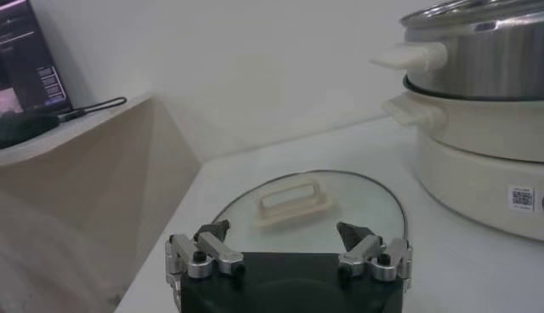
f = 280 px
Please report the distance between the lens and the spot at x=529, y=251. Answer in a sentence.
From where the picture was taken, the spot at x=529, y=251 is about 10 in away.
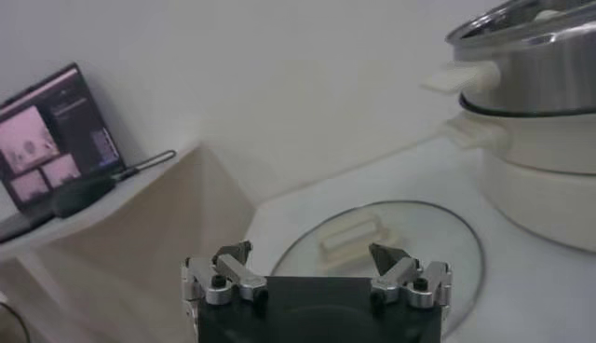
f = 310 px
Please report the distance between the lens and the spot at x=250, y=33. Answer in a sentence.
From where the picture was taken, the spot at x=250, y=33 is about 24 in away.
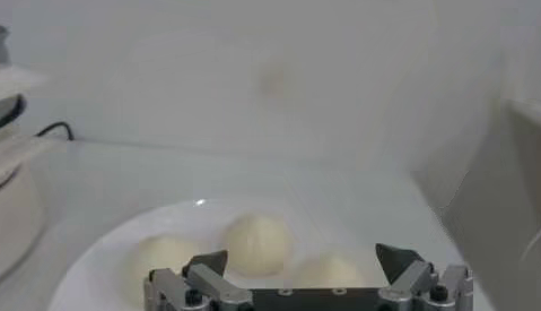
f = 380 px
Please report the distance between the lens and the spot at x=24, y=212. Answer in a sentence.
From where the picture was taken, the spot at x=24, y=212 is about 16 in away.
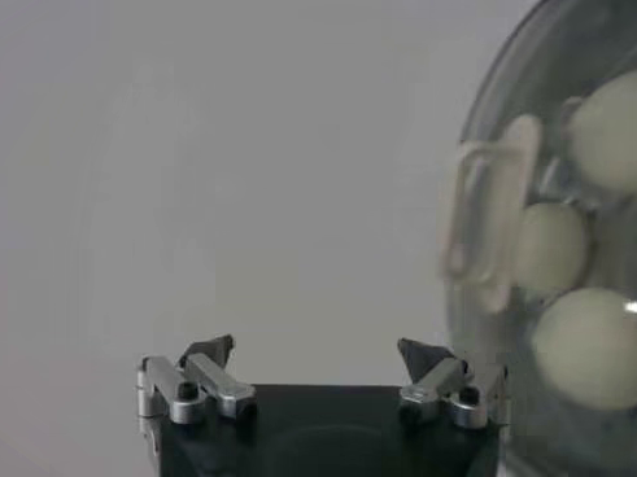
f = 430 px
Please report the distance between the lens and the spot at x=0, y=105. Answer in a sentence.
From where the picture was taken, the spot at x=0, y=105 is about 22 in away.
